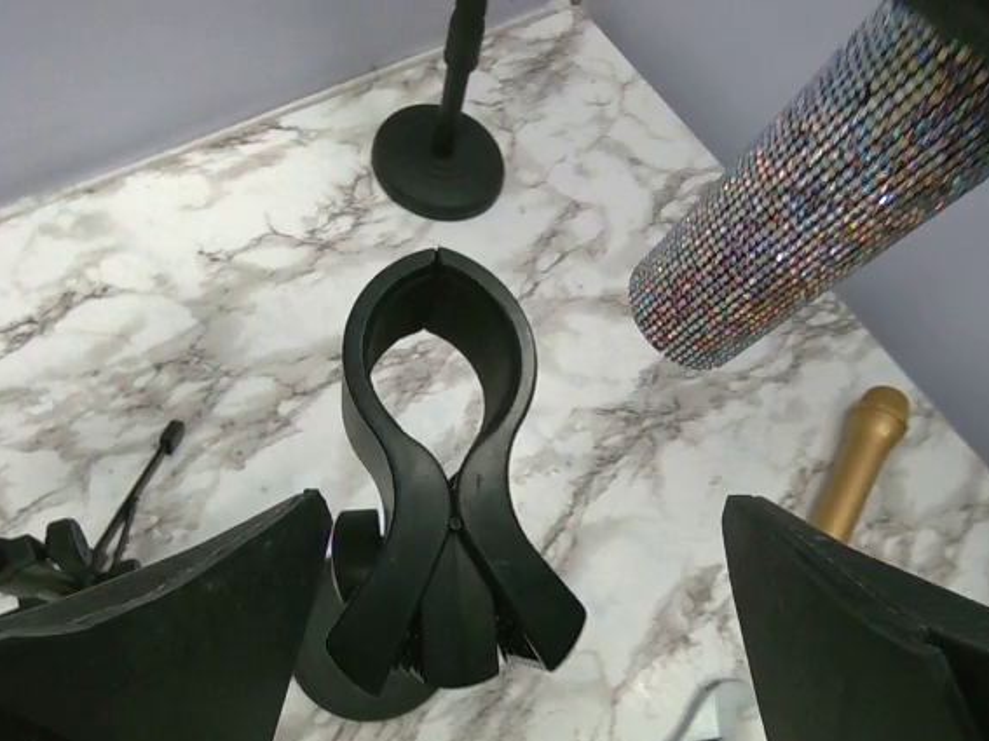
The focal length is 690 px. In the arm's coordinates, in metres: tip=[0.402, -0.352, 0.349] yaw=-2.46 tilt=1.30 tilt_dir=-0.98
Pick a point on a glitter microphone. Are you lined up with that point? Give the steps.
Glitter microphone: pixel (906, 121)
Where the gripper would land if lowered straight down: (528, 514)
Offset right in the picture ≈ 0.048 m
Offset up in the picture ≈ 0.055 m
Picture right, in the arm's axes = (cos(yaw), sin(yaw)) = (cos(-2.46), sin(-2.46)) = (-0.777, -0.630)
Picture up, in the arm's axes = (-sin(yaw), cos(yaw)) = (0.630, -0.777)
Move = offset right × picture right + offset up × picture up = 0.048 × (-0.777, -0.630) + 0.055 × (0.630, -0.777) = (-0.003, -0.073) m
New position = tip + move = (0.402, -0.352) + (-0.003, -0.073) = (0.399, -0.425) m
Length of the move = √((-0.003)² + (-0.073)²) = 0.073 m
Lined up (within 0.02 m)? 0.073 ≥ 0.02, so no
